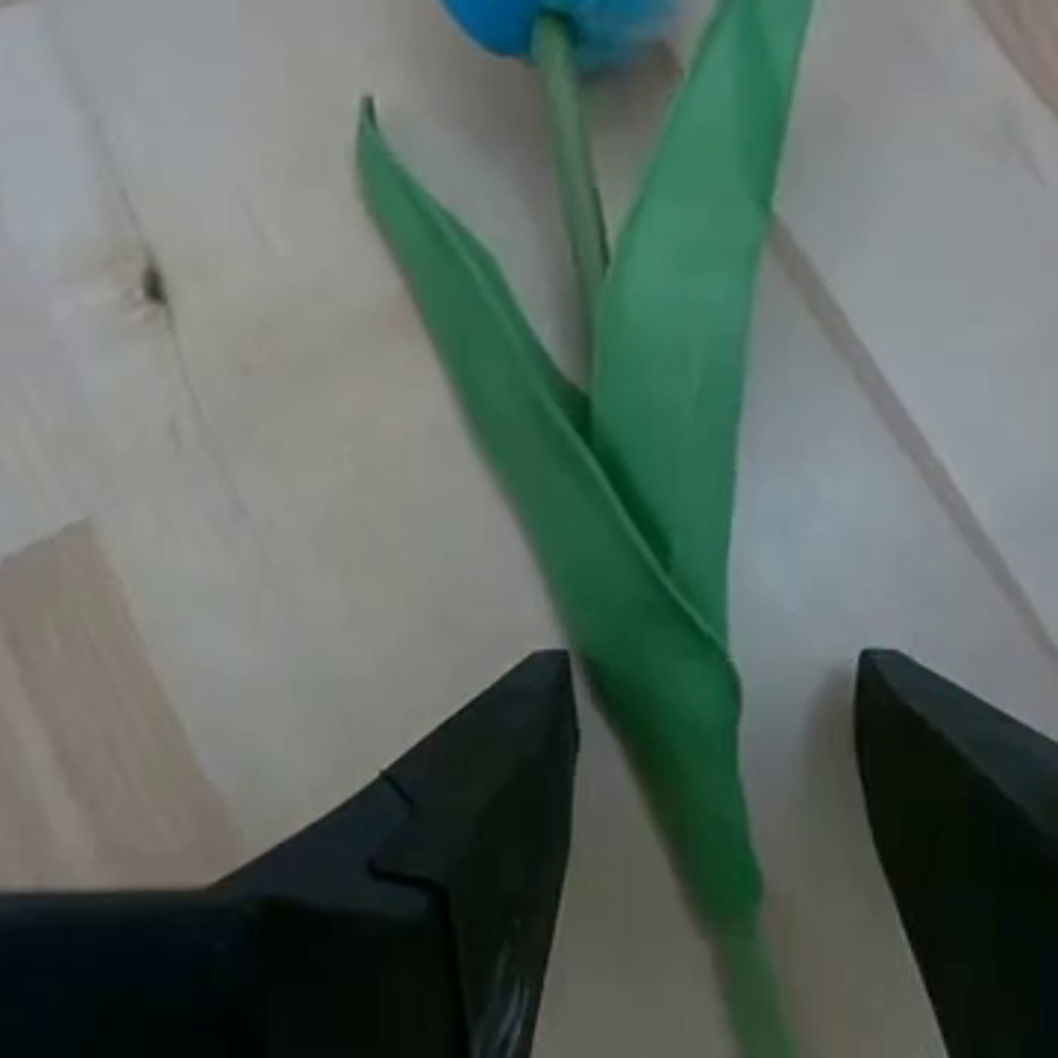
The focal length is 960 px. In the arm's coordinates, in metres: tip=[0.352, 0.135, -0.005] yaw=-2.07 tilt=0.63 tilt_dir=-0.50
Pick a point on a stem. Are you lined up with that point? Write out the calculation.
Stem: at (551, 45)
Spot straight below the gripper: (721, 690)
Gap right in the image ≈ -0.020 m
Gap up in the image ≈ 0.074 m
Image right, in the arm's axes = (cos(yaw), sin(yaw)) = (cos(-2.07), sin(-2.07)) = (-0.479, -0.878)
Image up, in the arm's axes = (-sin(yaw), cos(yaw)) = (0.878, -0.479)
Move = gap right · image right + gap up · image up = -0.020 · (-0.479, -0.878) + 0.074 · (0.878, -0.479) = (0.075, -0.018) m
Target = tip + move = (0.352, 0.135) + (0.075, -0.018) = (0.427, 0.117) m
Length of the move = √(0.075² + (-0.018)²) = 0.077 m
Lined up (within 0.02 m)? 0.077 ≥ 0.02, so no
